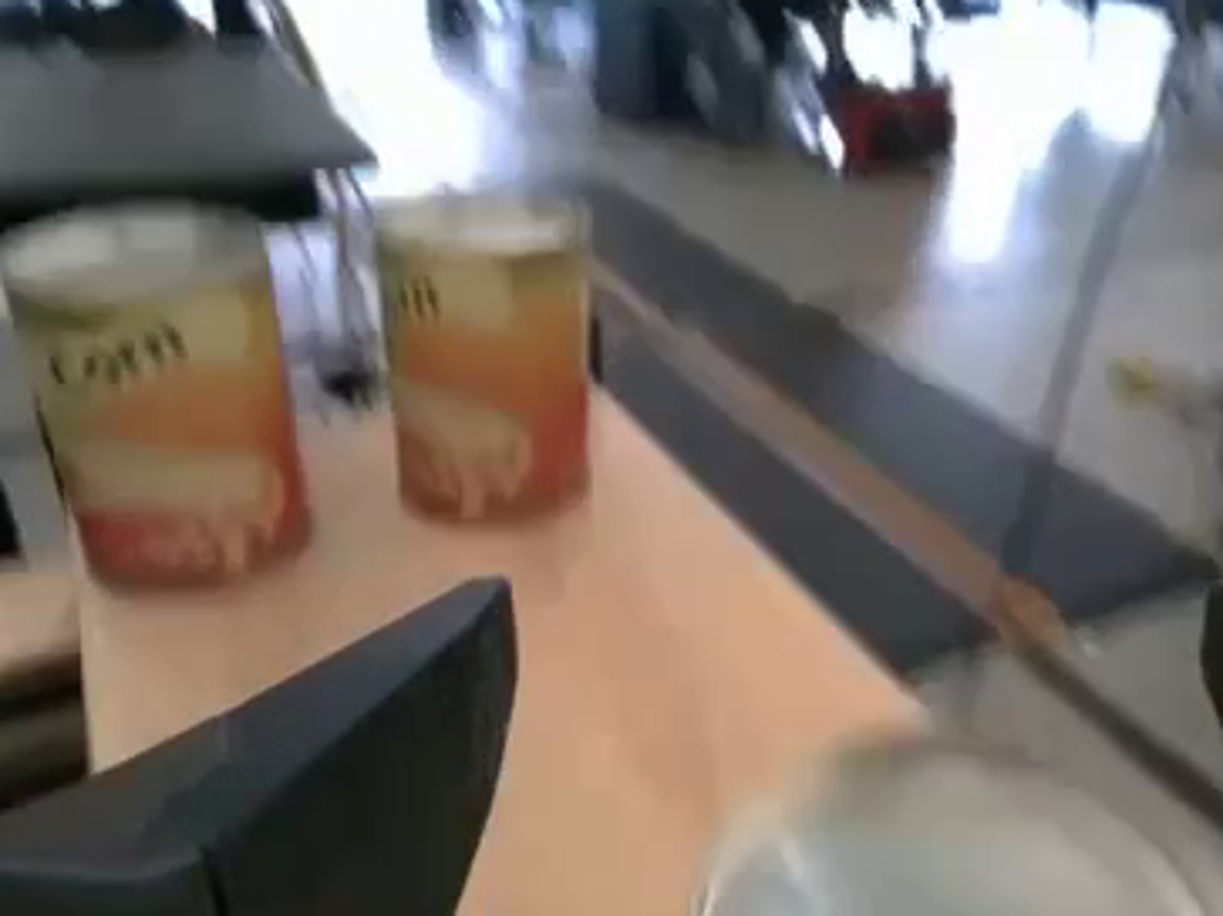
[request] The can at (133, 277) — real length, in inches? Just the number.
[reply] 4.4
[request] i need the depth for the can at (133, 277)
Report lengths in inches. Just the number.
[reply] 11.2
